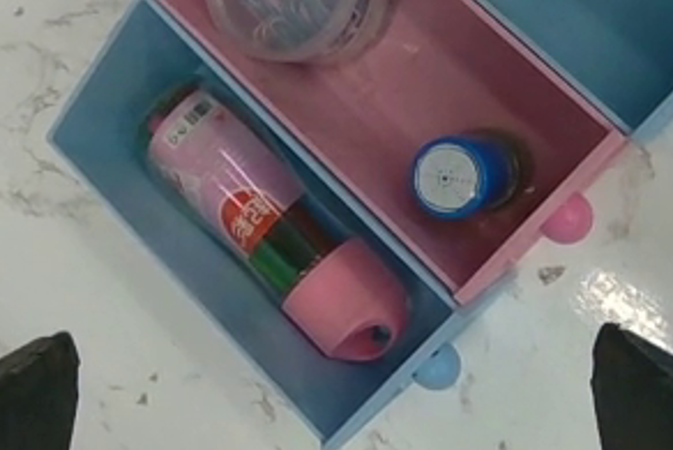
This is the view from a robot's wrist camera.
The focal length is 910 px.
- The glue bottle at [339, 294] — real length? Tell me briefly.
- About 13.3 centimetres.
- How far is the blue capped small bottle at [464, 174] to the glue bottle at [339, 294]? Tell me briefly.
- About 7.5 centimetres, straight-line.
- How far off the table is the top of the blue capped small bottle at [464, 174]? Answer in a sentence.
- It reaches 6.9 centimetres.
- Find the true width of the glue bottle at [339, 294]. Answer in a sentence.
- It's about 3.7 centimetres across.
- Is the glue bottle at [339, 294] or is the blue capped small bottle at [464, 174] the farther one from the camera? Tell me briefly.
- Looks like the glue bottle.
